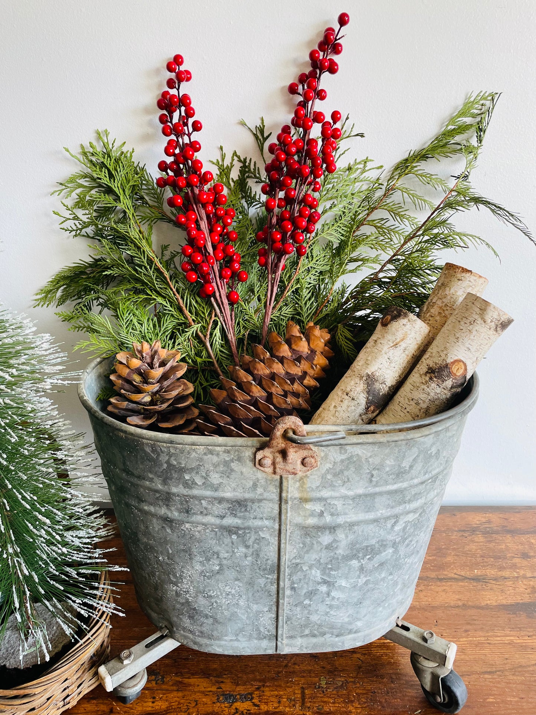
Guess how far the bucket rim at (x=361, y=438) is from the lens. 27.6 inches
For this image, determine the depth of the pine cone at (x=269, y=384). 31.4 inches
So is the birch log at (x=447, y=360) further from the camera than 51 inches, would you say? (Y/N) N
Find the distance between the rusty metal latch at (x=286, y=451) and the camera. 27.6 inches
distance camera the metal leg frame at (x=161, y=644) 32.6 inches
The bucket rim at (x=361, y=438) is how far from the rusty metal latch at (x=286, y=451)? 2.7 inches
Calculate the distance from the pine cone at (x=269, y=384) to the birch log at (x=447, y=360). 7.2 inches
